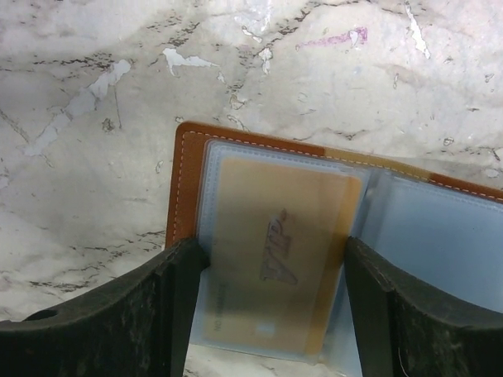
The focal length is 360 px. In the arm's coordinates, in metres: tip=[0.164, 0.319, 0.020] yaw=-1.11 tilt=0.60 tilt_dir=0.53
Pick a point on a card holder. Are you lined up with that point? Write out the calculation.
Card holder: at (273, 196)
Going straight down, the gripper lands at: (271, 246)
Gap right in the picture: about 0.001 m
Gap up in the picture: about 0.023 m
Picture right, in the arm's axes = (cos(yaw), sin(yaw)) = (cos(-1.11), sin(-1.11)) = (0.445, -0.896)
Picture up, in the arm's axes = (-sin(yaw), cos(yaw)) = (0.896, 0.445)
Move = gap right * picture right + gap up * picture up = 0.001 * (0.445, -0.896) + 0.023 * (0.896, 0.445) = (0.021, 0.009) m
New position = tip + move = (0.164, 0.319) + (0.021, 0.009) = (0.185, 0.328) m
Distance to move = sqrt(0.021^2 + 0.009^2) = 0.023 m
Lined up (within 0.02 m)? 0.023 >= 0.02, so no
